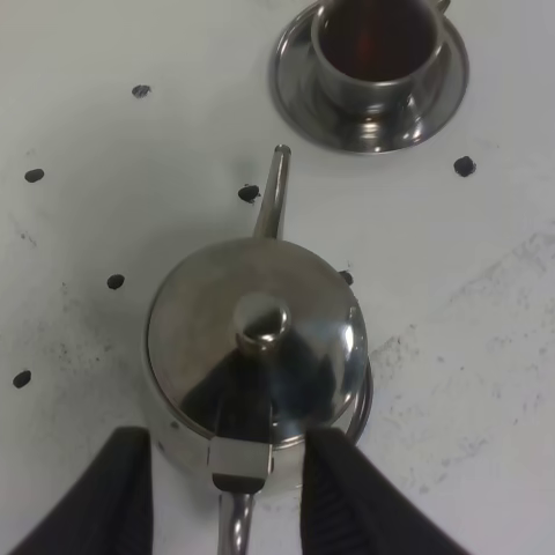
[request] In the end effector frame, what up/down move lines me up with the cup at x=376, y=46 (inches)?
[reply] 1.8 inches up.
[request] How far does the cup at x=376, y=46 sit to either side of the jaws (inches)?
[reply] 3.2 inches to the right.
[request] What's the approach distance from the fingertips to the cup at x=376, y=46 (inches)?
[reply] Approx. 10.8 inches.
